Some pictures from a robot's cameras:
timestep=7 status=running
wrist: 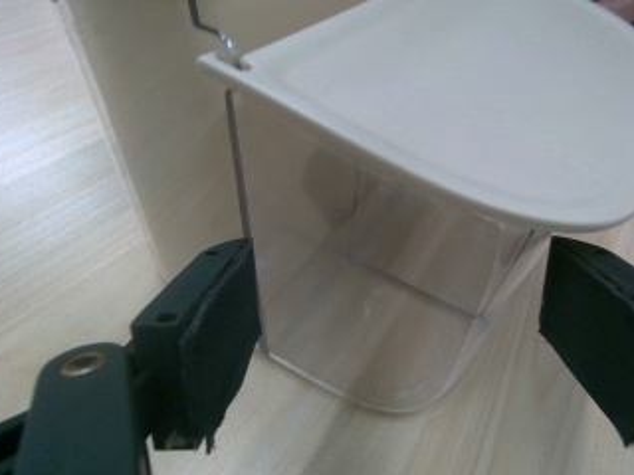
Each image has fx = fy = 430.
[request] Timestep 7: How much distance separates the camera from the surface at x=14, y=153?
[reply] 267 mm
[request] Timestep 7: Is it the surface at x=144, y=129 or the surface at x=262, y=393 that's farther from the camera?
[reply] The surface at x=262, y=393
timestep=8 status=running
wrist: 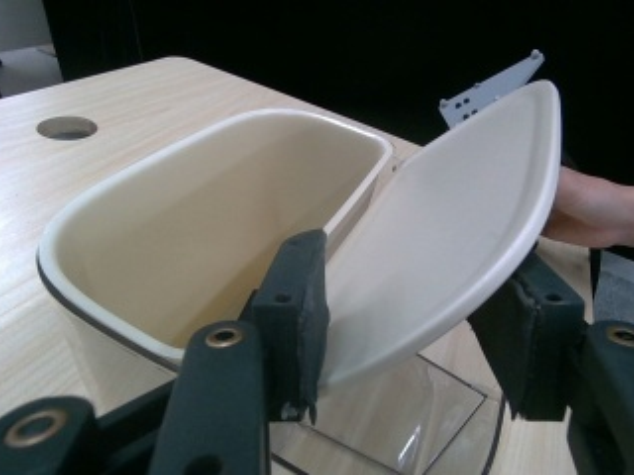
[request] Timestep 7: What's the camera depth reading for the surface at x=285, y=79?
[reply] 82 mm
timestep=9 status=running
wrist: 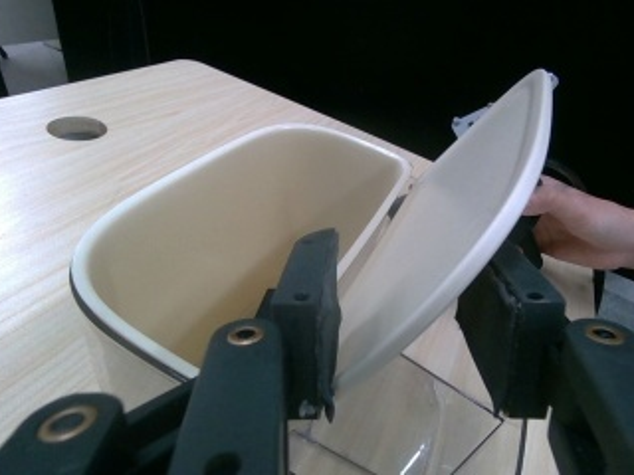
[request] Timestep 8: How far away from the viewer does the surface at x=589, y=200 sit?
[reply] 309 mm
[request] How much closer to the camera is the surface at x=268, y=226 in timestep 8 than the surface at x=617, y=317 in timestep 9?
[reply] 1176 mm
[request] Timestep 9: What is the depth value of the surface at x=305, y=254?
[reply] 93 mm
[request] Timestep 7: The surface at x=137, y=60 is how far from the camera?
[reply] 105 mm
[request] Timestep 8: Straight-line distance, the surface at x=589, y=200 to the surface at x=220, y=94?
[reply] 448 mm
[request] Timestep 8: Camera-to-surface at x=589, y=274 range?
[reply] 392 mm
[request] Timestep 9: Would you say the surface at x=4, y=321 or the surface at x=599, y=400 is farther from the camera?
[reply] The surface at x=4, y=321
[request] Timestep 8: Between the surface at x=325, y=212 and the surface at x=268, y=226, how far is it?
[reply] 35 mm
